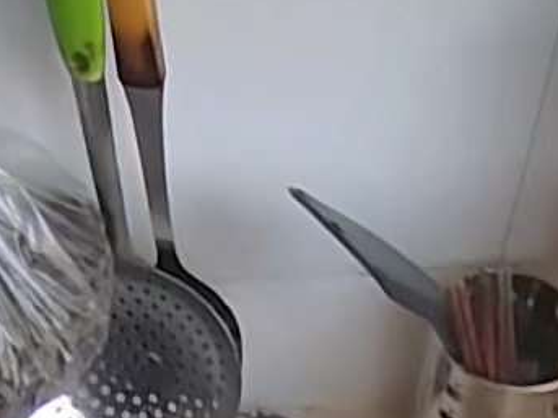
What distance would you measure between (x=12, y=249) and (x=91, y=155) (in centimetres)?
7.3

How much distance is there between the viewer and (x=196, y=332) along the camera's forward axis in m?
0.617

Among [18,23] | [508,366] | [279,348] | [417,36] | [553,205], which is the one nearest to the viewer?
[18,23]

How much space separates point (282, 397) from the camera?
2.448 ft

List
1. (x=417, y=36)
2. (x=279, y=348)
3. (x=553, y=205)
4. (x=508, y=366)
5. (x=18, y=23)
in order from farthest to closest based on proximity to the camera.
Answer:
(x=279, y=348)
(x=553, y=205)
(x=508, y=366)
(x=417, y=36)
(x=18, y=23)

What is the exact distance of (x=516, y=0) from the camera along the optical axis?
1.649 ft

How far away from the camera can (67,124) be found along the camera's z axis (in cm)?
49.9

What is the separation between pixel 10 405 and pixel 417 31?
28.1 cm

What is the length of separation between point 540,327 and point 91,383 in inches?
13.25

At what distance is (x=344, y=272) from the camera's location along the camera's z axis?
632 mm

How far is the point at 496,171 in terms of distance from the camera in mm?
626

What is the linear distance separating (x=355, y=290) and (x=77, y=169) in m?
0.212

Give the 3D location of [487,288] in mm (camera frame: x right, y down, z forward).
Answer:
(111, 42, 520)

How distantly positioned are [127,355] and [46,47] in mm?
245

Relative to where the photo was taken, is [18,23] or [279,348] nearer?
[18,23]

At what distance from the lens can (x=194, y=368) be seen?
2.071 ft

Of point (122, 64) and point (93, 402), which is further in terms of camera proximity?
point (93, 402)

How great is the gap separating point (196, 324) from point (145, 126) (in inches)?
6.33

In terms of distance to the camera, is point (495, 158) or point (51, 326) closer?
point (51, 326)

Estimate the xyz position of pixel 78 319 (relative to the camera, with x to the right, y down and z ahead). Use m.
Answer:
(-0.102, 0.057, 0.494)

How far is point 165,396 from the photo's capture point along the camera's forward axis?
64.0 cm

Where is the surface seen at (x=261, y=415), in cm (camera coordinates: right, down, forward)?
(-1.4, 15.4, 72.6)

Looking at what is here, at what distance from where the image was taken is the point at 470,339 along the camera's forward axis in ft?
1.824
